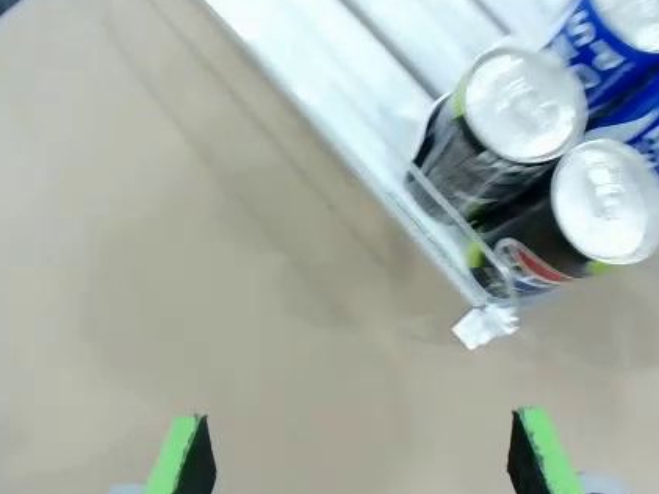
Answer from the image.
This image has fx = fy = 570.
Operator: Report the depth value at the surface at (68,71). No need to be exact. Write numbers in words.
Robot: Thirty-three centimetres
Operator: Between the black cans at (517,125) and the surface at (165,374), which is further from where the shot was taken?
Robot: The surface at (165,374)
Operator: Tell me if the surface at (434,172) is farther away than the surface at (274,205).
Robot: No
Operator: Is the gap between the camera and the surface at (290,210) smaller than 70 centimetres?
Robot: Yes
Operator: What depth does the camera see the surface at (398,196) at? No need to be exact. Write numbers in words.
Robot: Thirty-two centimetres
